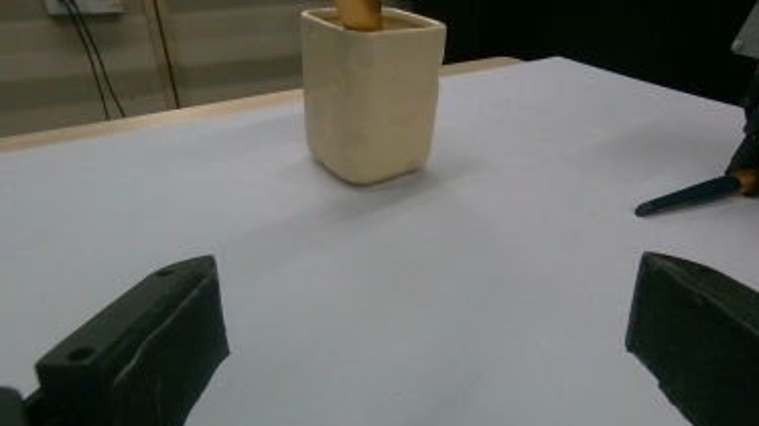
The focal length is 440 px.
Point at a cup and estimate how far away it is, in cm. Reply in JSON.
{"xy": [374, 92], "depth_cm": 28.4}
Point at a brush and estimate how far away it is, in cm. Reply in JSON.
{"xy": [686, 193], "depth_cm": 32.9}
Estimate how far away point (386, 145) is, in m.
0.314
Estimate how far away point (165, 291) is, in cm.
7.1
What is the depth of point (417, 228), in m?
0.292
